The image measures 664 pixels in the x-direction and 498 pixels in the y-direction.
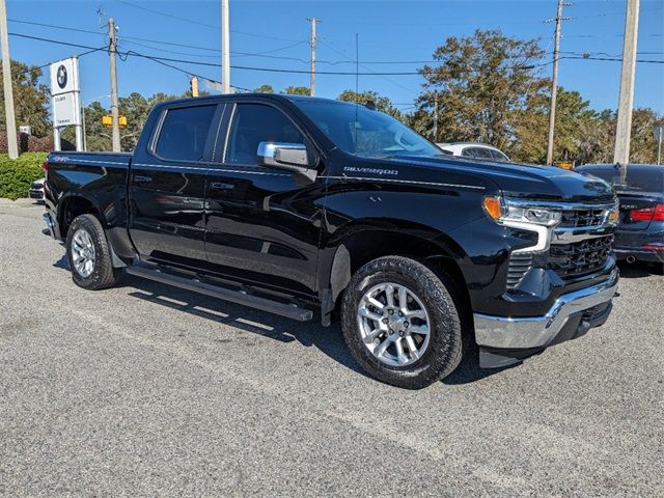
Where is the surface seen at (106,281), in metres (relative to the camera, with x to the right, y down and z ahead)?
(-2.43, 0.35, 6.15)

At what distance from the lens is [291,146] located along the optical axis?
4023 millimetres

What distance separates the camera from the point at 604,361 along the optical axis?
438 centimetres

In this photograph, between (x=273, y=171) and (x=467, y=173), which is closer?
(x=467, y=173)

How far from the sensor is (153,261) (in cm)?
562

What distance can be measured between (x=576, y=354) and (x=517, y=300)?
5.21 feet

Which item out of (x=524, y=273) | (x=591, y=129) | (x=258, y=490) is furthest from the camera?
(x=591, y=129)

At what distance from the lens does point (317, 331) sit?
16.6ft

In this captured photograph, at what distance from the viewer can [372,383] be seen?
154 inches

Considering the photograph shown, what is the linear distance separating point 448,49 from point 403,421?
32.9 meters

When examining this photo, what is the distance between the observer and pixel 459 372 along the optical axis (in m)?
4.13

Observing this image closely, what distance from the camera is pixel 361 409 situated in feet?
11.5

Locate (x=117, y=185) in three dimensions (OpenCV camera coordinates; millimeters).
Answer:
(-2129, -634, 5684)

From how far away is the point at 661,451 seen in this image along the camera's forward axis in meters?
3.04

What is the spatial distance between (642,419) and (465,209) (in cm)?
164

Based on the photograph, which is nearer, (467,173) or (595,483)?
(595,483)

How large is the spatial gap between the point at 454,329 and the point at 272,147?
1.71 metres

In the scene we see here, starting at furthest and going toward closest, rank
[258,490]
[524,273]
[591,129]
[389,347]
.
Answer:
[591,129], [389,347], [524,273], [258,490]

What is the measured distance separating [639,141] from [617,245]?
4907 centimetres

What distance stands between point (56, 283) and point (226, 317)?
8.55 feet

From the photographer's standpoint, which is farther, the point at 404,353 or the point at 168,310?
the point at 168,310

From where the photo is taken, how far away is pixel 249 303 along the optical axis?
4.45 meters

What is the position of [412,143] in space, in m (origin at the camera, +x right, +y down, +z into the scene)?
(0.68, -0.89, 4.82)
